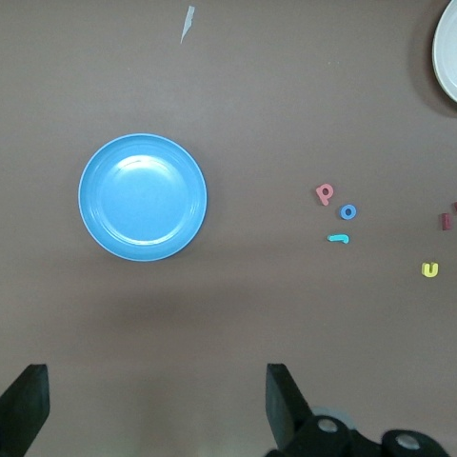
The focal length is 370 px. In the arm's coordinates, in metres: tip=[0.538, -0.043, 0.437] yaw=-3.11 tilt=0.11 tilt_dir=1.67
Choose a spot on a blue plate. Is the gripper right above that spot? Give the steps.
Blue plate: pixel (143, 198)
Where the gripper would land: (173, 216)
Offset right in the image ≈ -0.047 m
Offset up in the image ≈ 0.030 m
Image right, in the arm's axes = (cos(yaw), sin(yaw)) = (cos(-3.11), sin(-3.11)) = (-1.000, -0.032)
Image up, in the arm's axes = (-sin(yaw), cos(yaw)) = (0.032, -1.000)
Move = offset right · image right + offset up · image up = -0.047 · (-1.000, -0.032) + 0.030 · (0.032, -1.000) = (0.048, -0.028) m
Goal = tip + move = (0.538, -0.043) + (0.048, -0.028) = (0.586, -0.071) m
Distance to move = √(0.048² + (-0.028)²) = 0.056 m
Lined up (within 0.02 m)? 0.056 ≥ 0.02, so no
